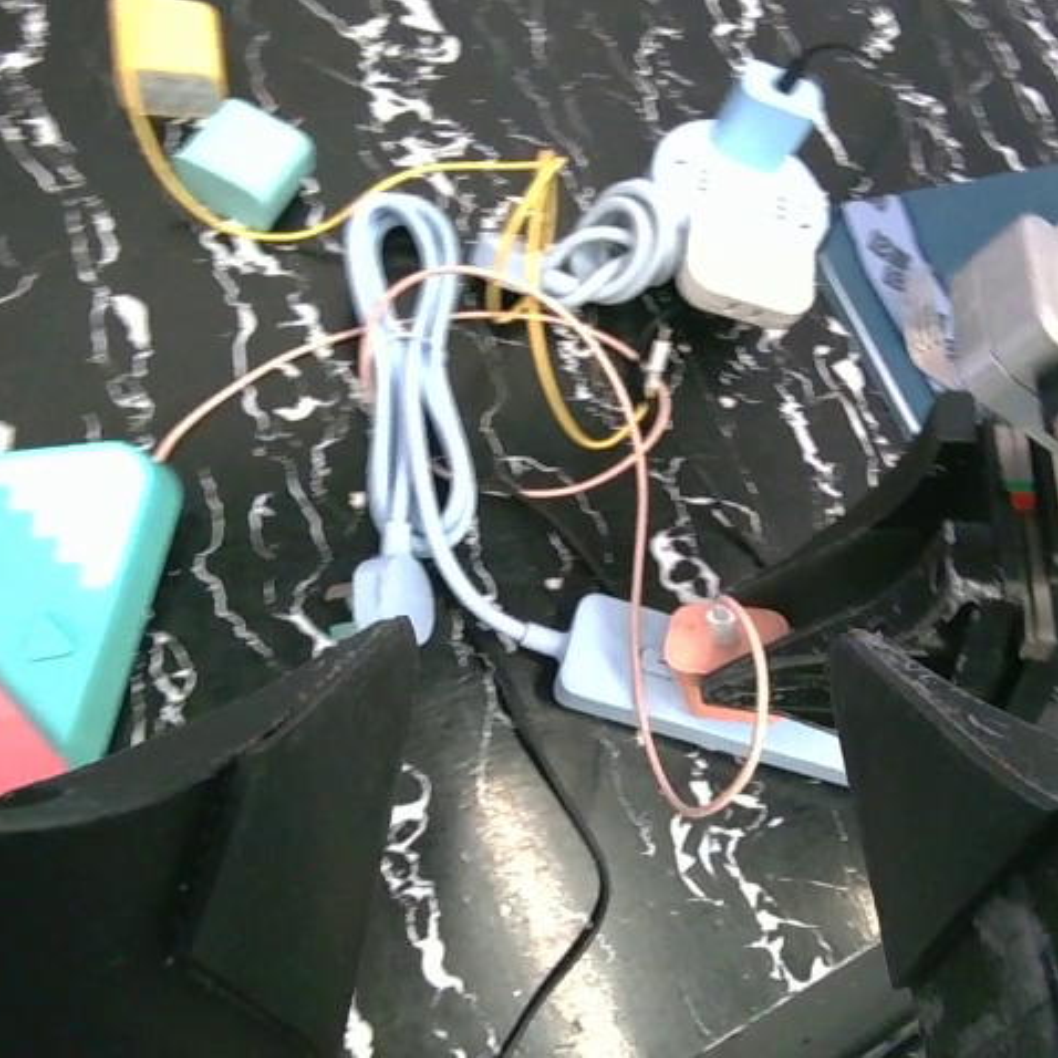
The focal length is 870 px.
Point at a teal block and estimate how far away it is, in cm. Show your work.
Position in the image: (244, 162)
Edge pixels: (210, 210), (274, 118)
Size in the image = √((274 − 210)² + (210 − 118)²) = 112 px
Physical size ≈ 5.0 cm
Depth = focal length × physical size ÷ size in the image = 870 × 5.0 ÷ 112 = 38.8 cm
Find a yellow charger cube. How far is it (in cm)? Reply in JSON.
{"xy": [164, 38], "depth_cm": 37.8}
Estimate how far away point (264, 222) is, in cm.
38.5
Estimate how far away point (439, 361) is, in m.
0.371
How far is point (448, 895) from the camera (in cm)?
32.5
